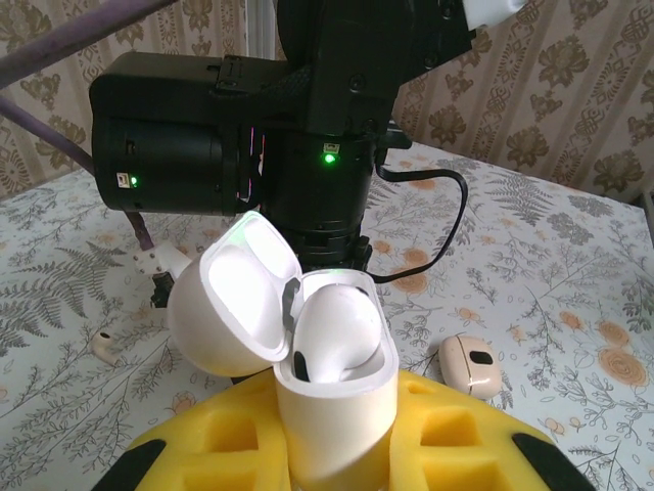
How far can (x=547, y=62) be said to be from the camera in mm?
597

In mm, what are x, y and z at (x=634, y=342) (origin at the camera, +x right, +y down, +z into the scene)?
(288, 91, 374)

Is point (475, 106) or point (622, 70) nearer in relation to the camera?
point (622, 70)

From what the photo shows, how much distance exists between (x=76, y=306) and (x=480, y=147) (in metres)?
0.654

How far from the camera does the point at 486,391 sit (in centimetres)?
30.0

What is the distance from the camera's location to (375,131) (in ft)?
0.521

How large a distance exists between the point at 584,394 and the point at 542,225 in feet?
0.843

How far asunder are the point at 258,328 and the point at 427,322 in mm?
328

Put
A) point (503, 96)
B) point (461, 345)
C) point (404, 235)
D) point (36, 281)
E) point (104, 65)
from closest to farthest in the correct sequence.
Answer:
point (461, 345) < point (36, 281) < point (404, 235) < point (104, 65) < point (503, 96)

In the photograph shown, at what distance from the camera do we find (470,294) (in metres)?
0.405

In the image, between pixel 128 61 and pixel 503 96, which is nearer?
pixel 128 61

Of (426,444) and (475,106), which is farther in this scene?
(475,106)

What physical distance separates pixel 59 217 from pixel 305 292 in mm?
459

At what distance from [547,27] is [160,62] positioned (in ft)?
2.008

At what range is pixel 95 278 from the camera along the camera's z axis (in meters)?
0.373

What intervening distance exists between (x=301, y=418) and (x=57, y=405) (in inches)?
11.68

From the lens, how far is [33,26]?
0.457 metres

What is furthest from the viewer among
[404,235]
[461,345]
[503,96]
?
[503,96]

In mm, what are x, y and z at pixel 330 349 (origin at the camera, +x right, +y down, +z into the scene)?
(0, 16, 63)

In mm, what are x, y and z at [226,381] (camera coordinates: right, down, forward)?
(-79, 103, 303)

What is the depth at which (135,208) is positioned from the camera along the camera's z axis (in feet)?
0.585

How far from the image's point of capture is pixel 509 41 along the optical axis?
606 millimetres

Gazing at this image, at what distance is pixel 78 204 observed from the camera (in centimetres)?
46.2
